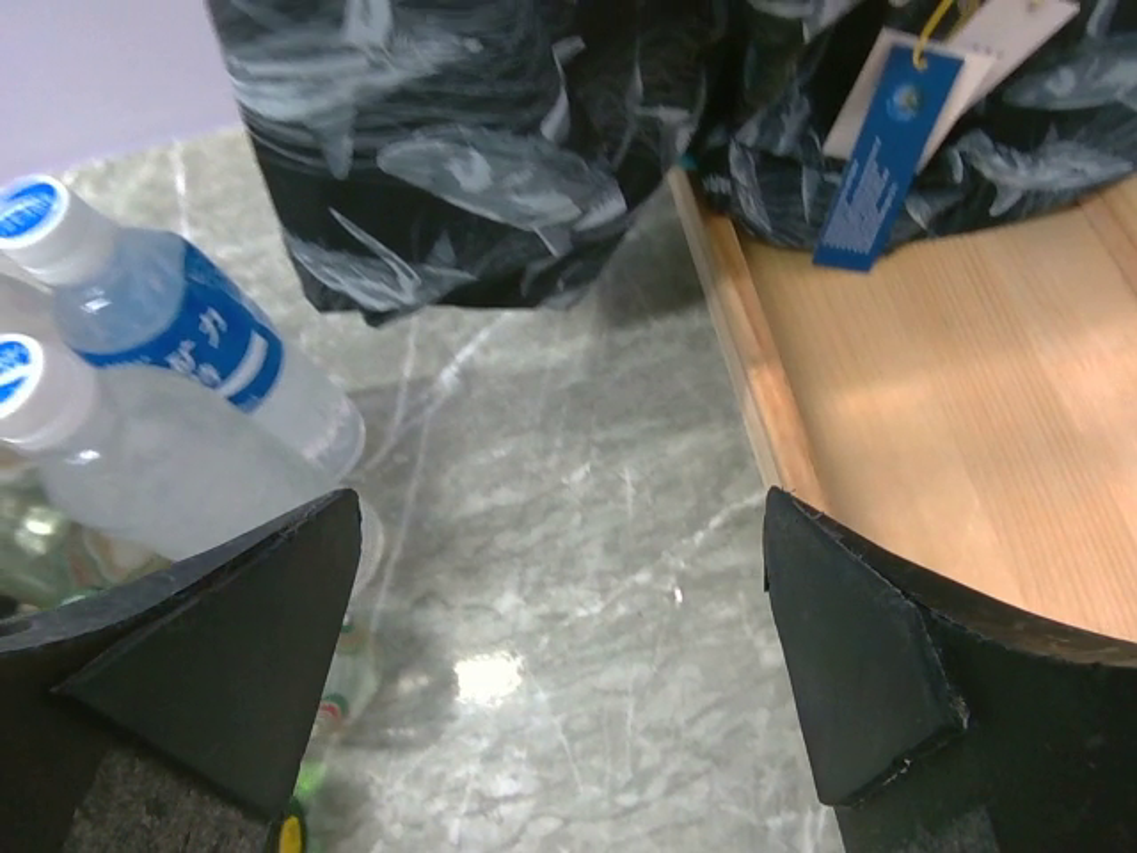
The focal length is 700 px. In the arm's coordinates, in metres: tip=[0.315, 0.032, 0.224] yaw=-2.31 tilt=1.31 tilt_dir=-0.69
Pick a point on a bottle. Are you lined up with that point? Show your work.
Bottle: at (144, 457)
Spot straight below the gripper: (649, 643)
Error right in the picture ~ -0.153 m
Error up in the picture ~ 0.040 m
Picture right, in the arm's axes = (cos(yaw), sin(yaw)) = (cos(-2.31), sin(-2.31)) = (-0.674, -0.739)
Picture up, in the arm's axes = (-sin(yaw), cos(yaw)) = (0.739, -0.674)
Move = error right * picture right + error up * picture up = -0.153 * (-0.674, -0.739) + 0.040 * (0.739, -0.674) = (0.133, 0.086) m
Goal = tip + move = (0.315, 0.032) + (0.133, 0.086) = (0.448, 0.118) m
Length of the move = sqrt(0.133**2 + 0.086**2) = 0.158 m
Lined up (within 0.02 m)? 0.158 >= 0.02, so no
